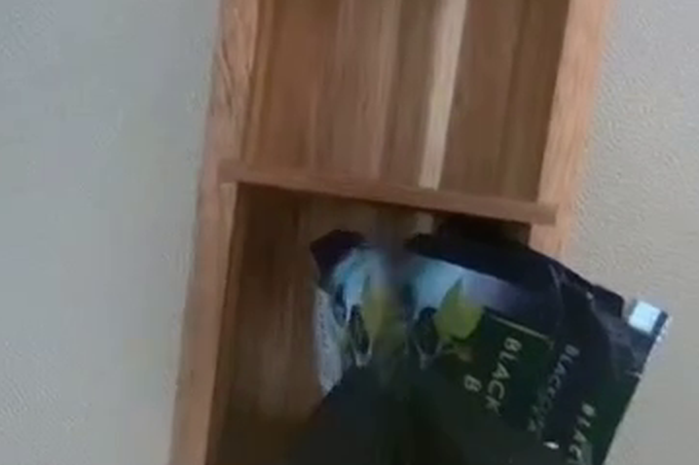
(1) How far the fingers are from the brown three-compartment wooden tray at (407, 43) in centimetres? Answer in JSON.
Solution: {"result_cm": 10.3}
